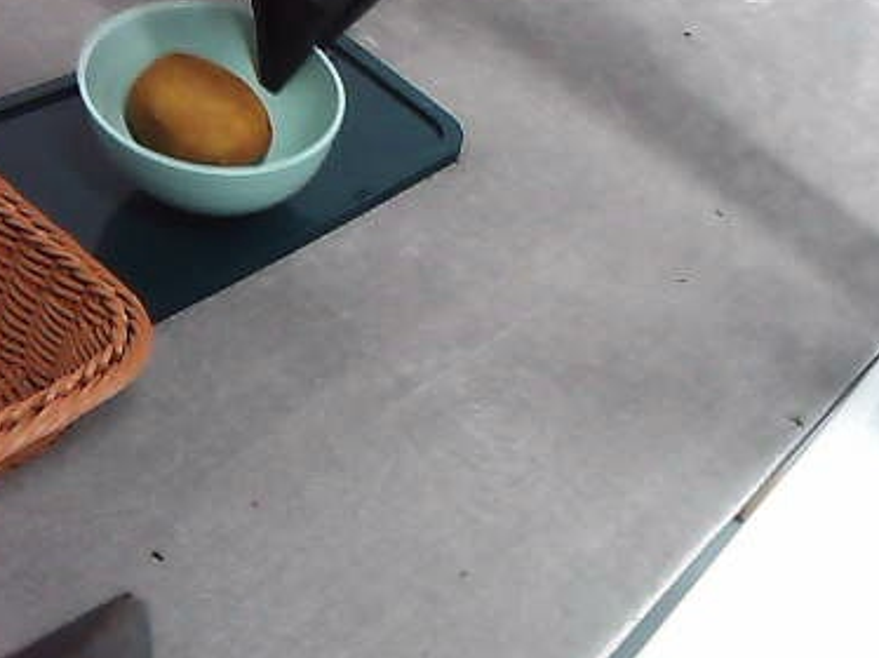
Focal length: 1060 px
Which half of the picture (left or right) would you mask so that the orange-brown fruit stays visible?
(A) left (B) right
Answer: (B)
Sharing only one half of the picture, left or right, which half would mostly show the orange-brown fruit?
(A) left (B) right
Answer: (A)
